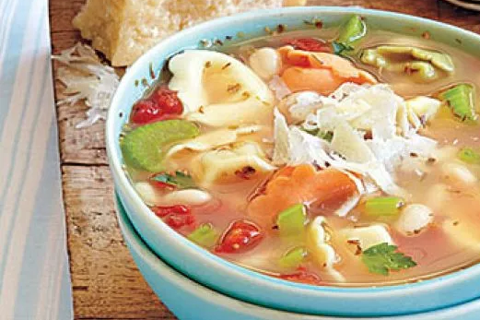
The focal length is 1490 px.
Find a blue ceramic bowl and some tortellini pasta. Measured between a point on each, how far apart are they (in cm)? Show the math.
Blue ceramic bowl: at (312, 294), depth ≈ 43.7 cm
Tortellini pasta: at (218, 88), depth ≈ 53.1 cm
Gap across the image ≈ 7.1 cm
Depth gap = 53.1 − 43.7 = 9.4 cm
Total distance = √(gap across the image² + depth gap²) = √(7.1² + 9.4²) = 11.8 cm
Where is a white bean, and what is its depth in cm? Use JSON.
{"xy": [186, 197], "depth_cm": 48.0}
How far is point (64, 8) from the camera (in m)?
0.680
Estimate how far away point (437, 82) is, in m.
0.544
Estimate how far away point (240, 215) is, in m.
0.477
